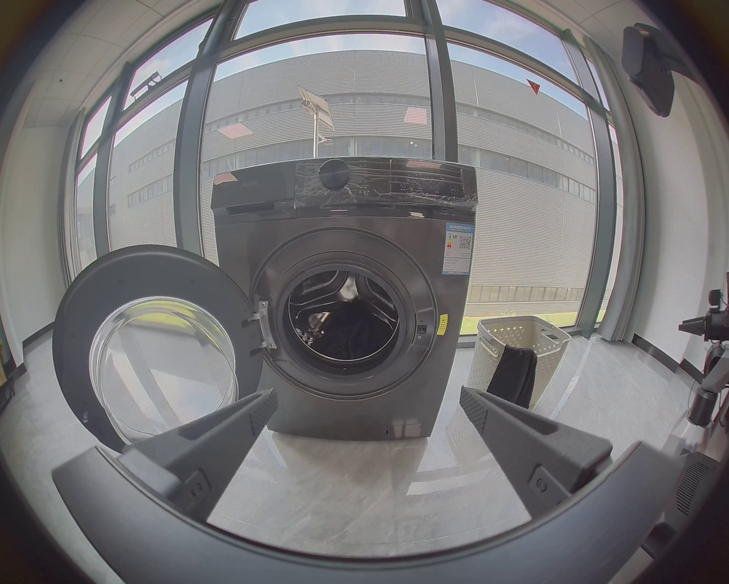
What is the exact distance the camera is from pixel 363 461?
1.709 feet

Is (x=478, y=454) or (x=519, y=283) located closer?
(x=478, y=454)

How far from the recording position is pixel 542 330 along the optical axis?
705 millimetres

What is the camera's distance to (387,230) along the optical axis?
14.92 inches

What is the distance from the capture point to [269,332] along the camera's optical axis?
462 millimetres

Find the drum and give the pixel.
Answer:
(341, 322)

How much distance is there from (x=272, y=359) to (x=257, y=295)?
185 millimetres

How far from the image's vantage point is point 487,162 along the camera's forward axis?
0.846m

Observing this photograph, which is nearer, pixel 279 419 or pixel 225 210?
pixel 225 210

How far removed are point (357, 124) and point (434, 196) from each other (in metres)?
0.893

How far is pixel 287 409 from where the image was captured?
21.37 inches

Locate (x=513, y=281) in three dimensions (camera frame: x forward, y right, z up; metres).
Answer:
(1.063, 0.945, 0.059)

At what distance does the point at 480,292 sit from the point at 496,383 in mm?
658

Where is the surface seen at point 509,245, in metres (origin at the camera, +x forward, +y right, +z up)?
(0.985, 0.855, 0.272)

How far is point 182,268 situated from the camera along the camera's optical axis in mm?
266

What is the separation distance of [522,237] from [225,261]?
4.675 ft

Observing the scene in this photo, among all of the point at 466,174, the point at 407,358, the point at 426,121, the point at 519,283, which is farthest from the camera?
the point at 519,283

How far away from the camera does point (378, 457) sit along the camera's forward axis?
53.3 centimetres
